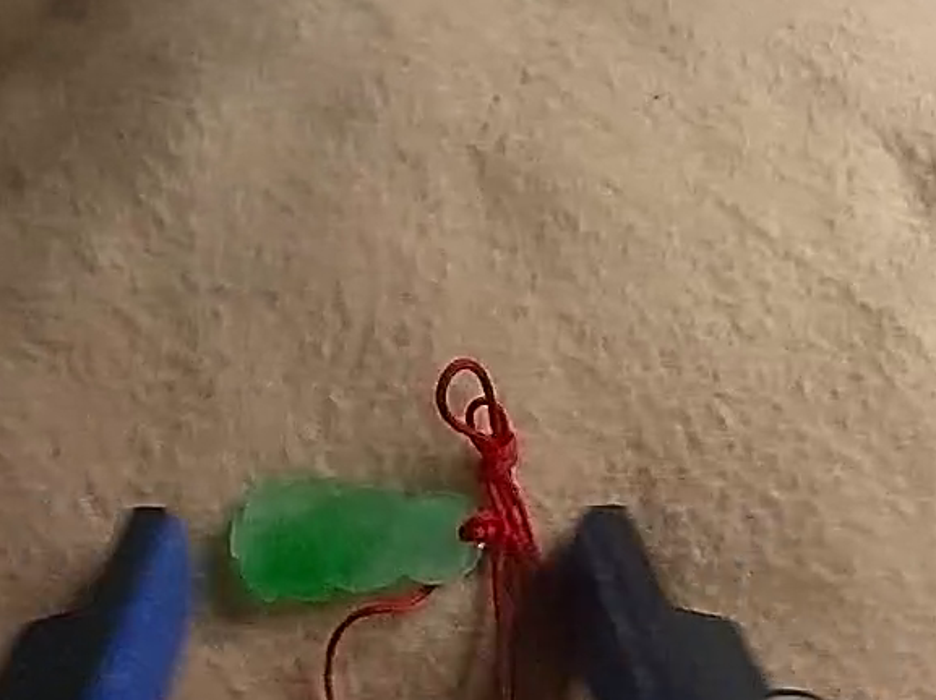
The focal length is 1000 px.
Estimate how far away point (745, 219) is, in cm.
14.2
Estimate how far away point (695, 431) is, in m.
0.13
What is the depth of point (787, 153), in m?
0.15
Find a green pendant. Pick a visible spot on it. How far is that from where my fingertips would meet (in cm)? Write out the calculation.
Where the fingertips would meet: at (389, 548), depth ≈ 12.9 cm
Green pendant: at (304, 538), depth ≈ 12.2 cm
Forward = object depth - fingertip depth = 12.2 - 12.9 = -0.7 cm
Right of the fingertips ≈ -1.1 cm
Down from the fingertips ≈ -0.3 cm
Straight-line distance = √(forward² + right² + down²) = √((-0.7)² + (-1.1)² + (-0.3)²) = 1.3 cm
